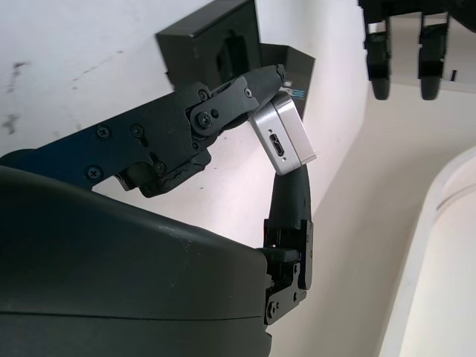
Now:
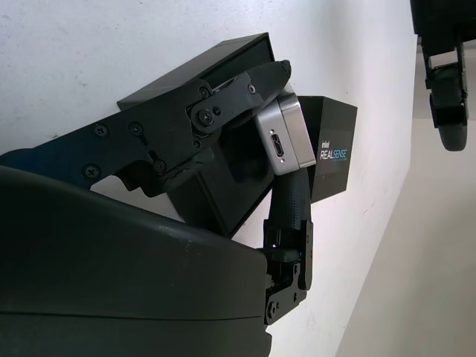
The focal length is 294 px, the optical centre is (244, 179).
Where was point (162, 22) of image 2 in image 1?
out of view
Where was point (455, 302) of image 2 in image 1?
[383, 233]
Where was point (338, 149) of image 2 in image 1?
[297, 89]
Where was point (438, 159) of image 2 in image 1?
[391, 117]
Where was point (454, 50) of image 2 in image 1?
[383, 22]
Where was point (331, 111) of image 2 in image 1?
[294, 58]
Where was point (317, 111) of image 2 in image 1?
[283, 57]
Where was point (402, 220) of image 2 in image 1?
[353, 168]
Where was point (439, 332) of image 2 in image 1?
[367, 255]
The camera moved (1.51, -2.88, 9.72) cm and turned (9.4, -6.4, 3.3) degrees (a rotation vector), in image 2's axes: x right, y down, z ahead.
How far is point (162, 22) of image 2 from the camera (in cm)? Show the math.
Match in image 1: out of view, so can't triangulate
Depth ≈ 15.1 cm
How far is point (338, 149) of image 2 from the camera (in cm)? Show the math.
Match in image 1: (297, 89)
Lens distortion: small
Without the rotation = (297, 89) rotated by (-9.4, 6.4, -3.3) degrees = (325, 134)
Shift in y = 134 - 149 = -15 px
Pixels from centre = 134 - 179 = -45 px
Depth = (focal length × move down - pixels from centre × move ahead) / shift = (294 × (-2.88) - (-45) × 9.72) / (-15) = (-846.72 - (-437.4)) / (-15) = -409.32 / (-15) = 27.3 cm
